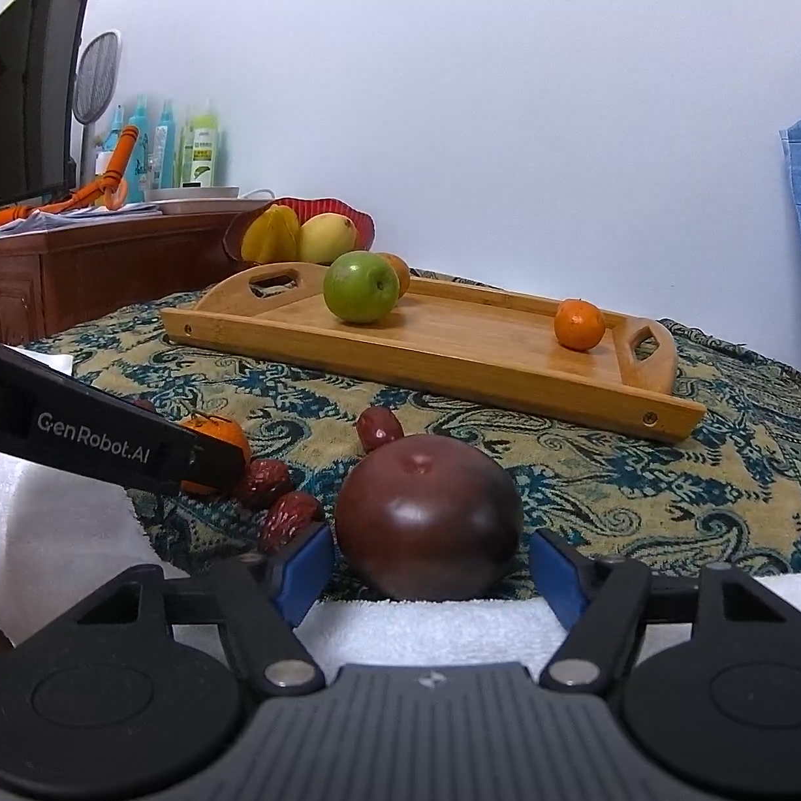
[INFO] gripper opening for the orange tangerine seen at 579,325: 4.3 cm
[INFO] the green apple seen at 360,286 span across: 6.0 cm
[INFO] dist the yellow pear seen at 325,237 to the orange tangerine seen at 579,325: 37.3 cm
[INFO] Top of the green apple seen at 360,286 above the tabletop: 6.6 cm
